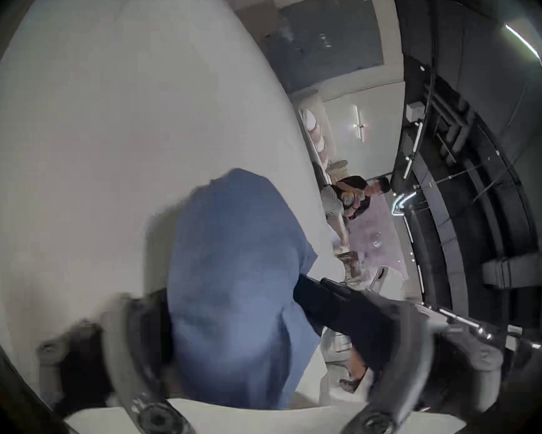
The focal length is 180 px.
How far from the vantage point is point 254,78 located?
0.379 metres

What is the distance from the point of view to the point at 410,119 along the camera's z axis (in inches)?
110.61

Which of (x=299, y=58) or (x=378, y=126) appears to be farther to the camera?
(x=378, y=126)

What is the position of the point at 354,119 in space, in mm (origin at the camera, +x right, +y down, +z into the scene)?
(1763, -2033, 3102)

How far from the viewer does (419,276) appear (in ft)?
13.927

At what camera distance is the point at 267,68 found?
27.79 inches

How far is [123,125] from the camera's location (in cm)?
7.0

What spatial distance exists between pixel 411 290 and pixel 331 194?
539.9 centimetres

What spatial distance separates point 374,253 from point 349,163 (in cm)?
367.7

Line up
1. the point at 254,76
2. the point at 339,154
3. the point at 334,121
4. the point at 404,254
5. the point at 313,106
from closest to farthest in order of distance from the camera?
1. the point at 254,76
2. the point at 313,106
3. the point at 334,121
4. the point at 339,154
5. the point at 404,254

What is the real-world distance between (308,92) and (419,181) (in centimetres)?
353.3

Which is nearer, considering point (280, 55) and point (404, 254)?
point (280, 55)

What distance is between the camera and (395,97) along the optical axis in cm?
246.7

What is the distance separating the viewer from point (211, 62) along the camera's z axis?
0.176 meters

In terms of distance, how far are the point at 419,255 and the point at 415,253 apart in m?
0.290

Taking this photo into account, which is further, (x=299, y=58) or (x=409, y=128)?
(x=409, y=128)

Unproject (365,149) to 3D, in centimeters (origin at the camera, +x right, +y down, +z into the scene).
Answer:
(246.5, -173.2, 397.5)

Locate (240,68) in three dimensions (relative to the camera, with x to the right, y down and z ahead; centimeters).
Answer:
(-6.5, -31.1, 28.4)

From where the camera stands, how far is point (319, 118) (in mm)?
2877

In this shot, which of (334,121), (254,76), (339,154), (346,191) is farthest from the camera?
(339,154)

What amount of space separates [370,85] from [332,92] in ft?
2.594

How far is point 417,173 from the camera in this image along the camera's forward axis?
346.6 centimetres

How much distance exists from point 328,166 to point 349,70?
2621mm
